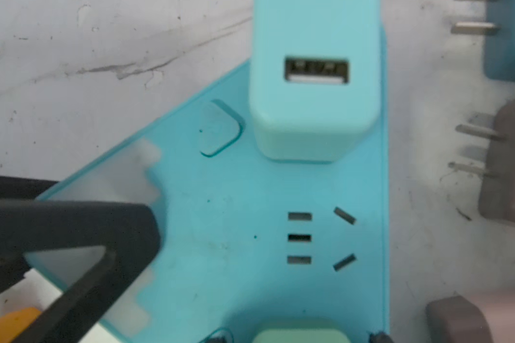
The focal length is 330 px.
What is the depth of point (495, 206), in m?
0.112
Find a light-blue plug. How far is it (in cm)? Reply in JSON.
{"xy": [314, 79], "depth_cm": 6.4}
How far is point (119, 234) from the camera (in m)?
0.089
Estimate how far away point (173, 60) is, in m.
0.158
